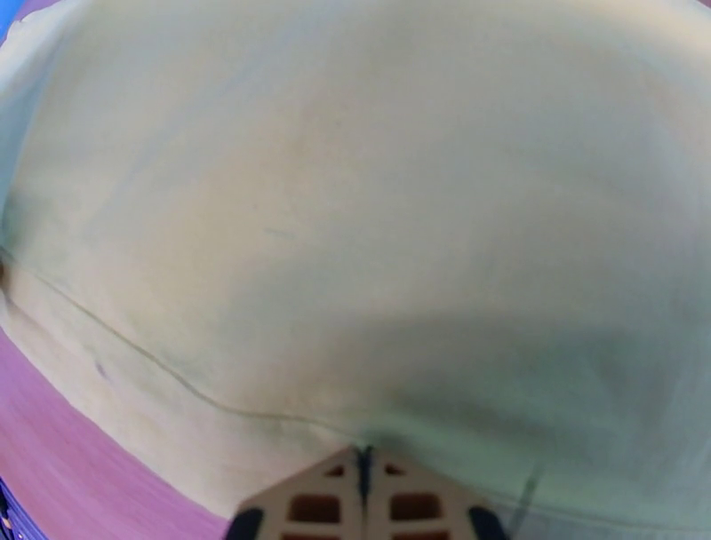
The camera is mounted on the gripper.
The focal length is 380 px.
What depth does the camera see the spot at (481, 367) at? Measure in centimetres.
~9.3 centimeters
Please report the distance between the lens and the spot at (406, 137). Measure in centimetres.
~9.9 centimeters
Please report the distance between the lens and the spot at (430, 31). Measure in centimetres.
~9.9 centimeters
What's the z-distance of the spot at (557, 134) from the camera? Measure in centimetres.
~9.1 centimeters
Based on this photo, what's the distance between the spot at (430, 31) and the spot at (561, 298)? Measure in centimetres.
~9.1 centimeters
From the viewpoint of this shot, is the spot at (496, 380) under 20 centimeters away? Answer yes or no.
Yes
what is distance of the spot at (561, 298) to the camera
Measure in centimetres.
~9.0 centimeters
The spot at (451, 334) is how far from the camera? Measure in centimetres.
~9.5 centimeters
